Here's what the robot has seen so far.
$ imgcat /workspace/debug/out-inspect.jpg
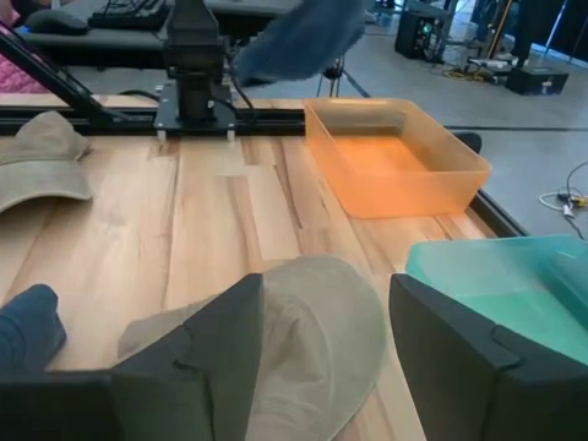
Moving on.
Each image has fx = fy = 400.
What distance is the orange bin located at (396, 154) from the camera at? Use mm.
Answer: 645
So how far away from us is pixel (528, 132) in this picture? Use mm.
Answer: 3088
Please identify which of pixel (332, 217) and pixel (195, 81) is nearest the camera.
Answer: pixel (332, 217)
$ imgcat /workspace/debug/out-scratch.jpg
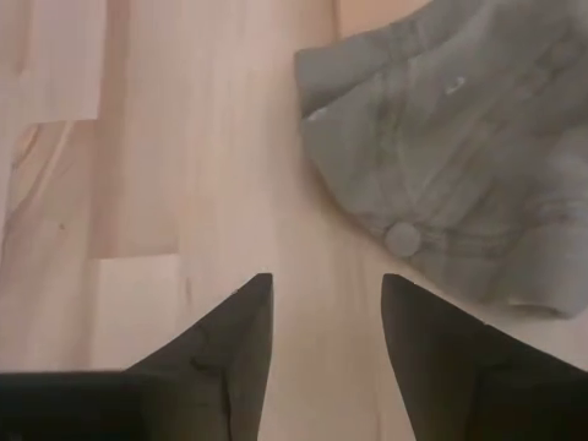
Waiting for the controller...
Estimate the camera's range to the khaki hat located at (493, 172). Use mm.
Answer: 183
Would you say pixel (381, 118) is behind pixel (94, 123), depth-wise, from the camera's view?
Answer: No
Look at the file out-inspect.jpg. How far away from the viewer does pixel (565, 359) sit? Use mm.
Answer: 61
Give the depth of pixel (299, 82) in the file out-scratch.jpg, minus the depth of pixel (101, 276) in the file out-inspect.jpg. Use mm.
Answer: -171
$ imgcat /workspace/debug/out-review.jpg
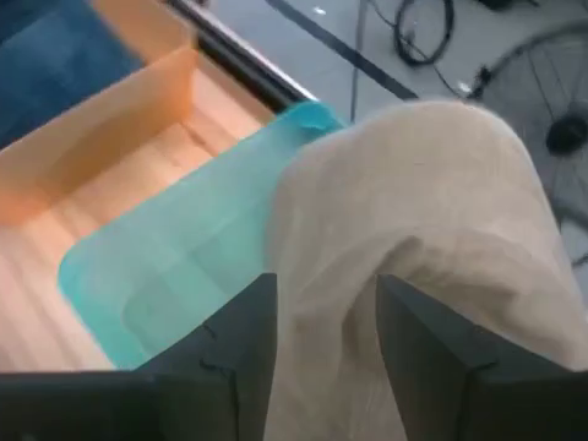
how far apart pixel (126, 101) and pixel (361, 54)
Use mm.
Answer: 1580
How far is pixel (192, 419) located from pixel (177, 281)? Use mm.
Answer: 232
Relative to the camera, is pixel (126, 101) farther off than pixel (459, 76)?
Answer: No
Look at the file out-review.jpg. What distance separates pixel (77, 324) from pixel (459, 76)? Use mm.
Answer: 1775
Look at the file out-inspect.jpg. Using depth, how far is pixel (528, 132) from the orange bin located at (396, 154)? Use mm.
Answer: 3017
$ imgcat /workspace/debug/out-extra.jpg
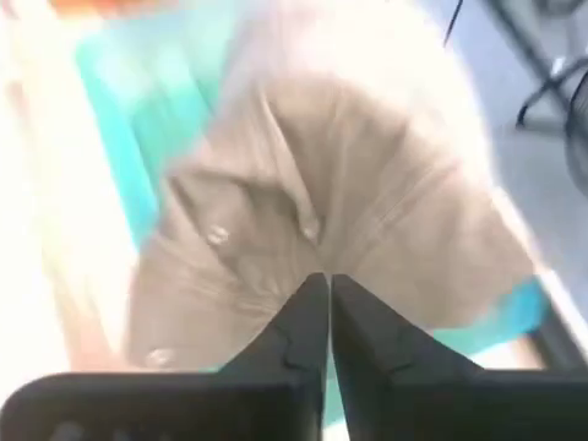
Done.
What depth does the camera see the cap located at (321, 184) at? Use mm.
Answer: 193
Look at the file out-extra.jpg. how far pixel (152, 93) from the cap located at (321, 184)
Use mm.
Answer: 177
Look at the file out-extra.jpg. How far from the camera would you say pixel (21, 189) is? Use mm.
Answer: 272
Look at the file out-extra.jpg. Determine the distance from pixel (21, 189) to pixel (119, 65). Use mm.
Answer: 115
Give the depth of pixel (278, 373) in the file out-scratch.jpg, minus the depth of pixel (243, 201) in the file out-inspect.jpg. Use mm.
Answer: -312
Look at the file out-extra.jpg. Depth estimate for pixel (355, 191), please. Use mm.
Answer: 188
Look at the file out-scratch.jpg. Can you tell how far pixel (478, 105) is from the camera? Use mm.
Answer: 180
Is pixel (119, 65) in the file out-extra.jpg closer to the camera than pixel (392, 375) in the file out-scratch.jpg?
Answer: No
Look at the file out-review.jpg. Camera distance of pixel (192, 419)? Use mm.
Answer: 39
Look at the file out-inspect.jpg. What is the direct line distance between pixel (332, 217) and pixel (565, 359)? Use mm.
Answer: 427
